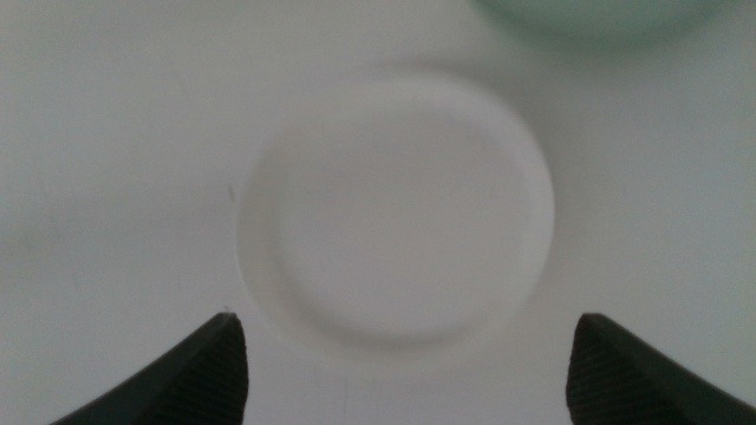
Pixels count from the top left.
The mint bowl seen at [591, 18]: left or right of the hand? Hmm, right.
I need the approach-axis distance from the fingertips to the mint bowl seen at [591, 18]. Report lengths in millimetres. Around 255 mm to go.
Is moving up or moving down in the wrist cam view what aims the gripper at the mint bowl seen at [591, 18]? Shift up.
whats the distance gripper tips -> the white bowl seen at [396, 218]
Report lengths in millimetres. It's 202 mm.
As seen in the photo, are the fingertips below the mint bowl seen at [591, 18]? Yes.
